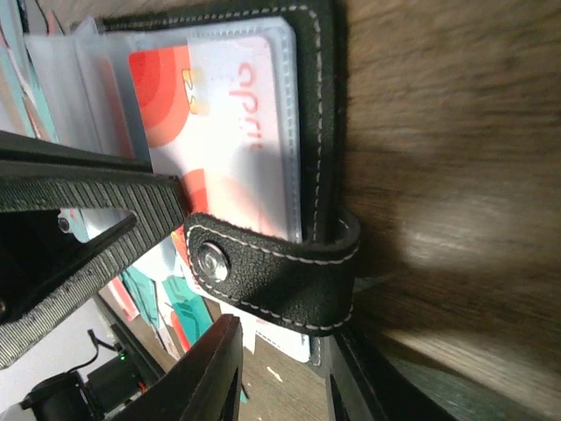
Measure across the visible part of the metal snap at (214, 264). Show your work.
Physical size ≈ 1.0 cm
Opposite edges: (203, 243), (222, 280)
Size in pixels = √((222 - 203)² + (280 - 243)²) = 42 px
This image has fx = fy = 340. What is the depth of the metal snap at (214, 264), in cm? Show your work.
Depth = focal length × physical size / size in pixels = 340 × 1.0 / 42 = 8.1 cm
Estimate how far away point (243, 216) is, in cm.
9.2
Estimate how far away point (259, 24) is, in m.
0.068
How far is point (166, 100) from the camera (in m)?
0.096
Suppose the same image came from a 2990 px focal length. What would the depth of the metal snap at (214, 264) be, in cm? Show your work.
Depth = focal length × physical size / size in pixels = 2990 × 1.0 / 42 = 71.2 cm
